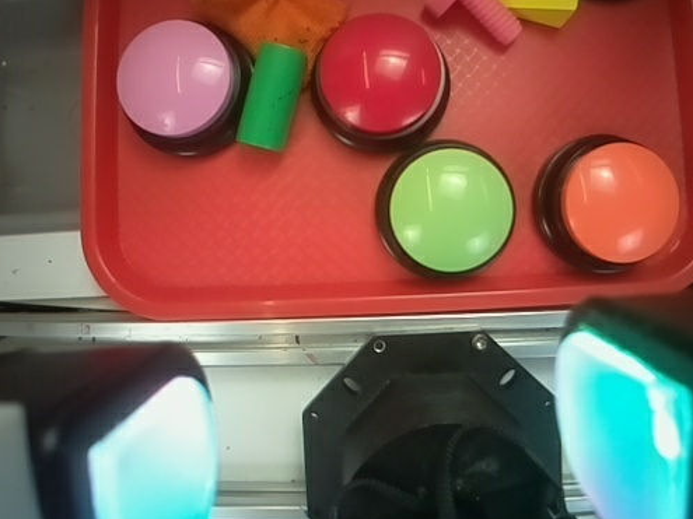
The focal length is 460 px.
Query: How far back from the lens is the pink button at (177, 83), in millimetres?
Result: about 263 millimetres
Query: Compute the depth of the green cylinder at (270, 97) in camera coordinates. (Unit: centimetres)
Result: about 26.1 centimetres
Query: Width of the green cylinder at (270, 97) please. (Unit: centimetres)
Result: about 2.8 centimetres
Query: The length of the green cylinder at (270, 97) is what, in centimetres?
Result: about 5.9 centimetres
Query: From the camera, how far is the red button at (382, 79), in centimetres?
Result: about 26.2 centimetres
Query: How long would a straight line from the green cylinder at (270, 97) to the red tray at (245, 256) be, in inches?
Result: about 3.9 inches
